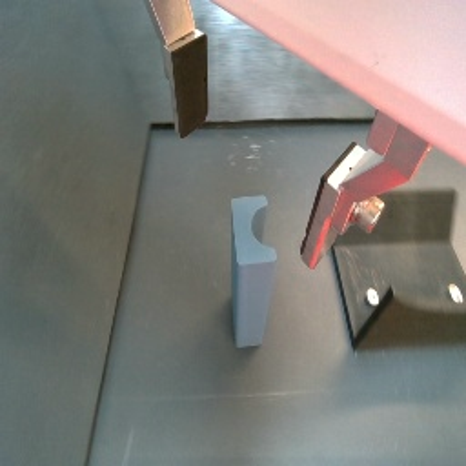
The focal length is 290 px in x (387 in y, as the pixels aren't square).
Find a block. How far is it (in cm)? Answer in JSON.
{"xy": [253, 263], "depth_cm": 16.4}
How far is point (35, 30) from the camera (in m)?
0.27
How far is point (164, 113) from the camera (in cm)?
36.6
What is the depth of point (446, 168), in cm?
33.8
